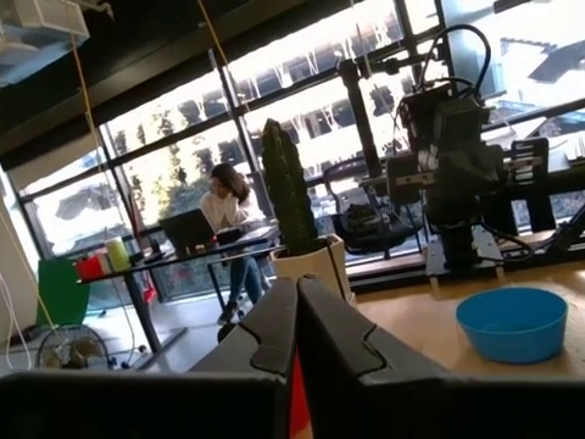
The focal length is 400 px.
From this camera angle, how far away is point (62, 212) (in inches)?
159.27

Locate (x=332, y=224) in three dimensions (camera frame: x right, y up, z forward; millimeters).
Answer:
(299, -44, 3111)

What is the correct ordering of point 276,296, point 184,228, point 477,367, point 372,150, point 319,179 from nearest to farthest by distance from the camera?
point 276,296
point 477,367
point 372,150
point 184,228
point 319,179

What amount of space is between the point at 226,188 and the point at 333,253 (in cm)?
218.2

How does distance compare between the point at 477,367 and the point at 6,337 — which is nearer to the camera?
the point at 477,367

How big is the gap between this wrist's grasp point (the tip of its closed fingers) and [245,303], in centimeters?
290.3

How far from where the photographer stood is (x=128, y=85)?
133.32 inches

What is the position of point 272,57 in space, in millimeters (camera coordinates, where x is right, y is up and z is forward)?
(-174, 1338, 3271)

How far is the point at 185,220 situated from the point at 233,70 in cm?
155.9

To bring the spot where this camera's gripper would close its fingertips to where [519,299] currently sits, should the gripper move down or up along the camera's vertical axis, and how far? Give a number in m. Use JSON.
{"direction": "down", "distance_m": 0.084}

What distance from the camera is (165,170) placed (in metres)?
3.73

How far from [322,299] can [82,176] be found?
439.6cm

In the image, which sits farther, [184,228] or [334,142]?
[334,142]

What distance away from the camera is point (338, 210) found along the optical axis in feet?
10.15

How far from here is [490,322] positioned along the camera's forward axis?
536 mm

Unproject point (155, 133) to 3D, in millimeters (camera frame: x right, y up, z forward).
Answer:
(-1308, 816, 3656)

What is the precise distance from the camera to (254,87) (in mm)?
3365

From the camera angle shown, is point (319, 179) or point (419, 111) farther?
point (319, 179)

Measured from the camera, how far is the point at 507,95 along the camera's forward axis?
2.97 metres

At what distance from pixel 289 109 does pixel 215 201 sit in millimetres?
1147

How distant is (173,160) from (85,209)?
1166mm

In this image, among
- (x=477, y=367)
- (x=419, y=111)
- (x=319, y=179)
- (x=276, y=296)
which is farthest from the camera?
(x=319, y=179)

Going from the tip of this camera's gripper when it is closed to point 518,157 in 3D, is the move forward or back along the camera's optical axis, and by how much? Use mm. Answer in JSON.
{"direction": "forward", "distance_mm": 402}

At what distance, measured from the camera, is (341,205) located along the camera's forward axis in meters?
3.12

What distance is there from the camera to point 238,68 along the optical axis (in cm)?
335.0

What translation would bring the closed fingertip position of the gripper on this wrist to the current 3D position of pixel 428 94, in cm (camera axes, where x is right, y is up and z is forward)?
(18.8, 19.5, 45.9)

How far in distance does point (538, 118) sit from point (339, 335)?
135.84 inches
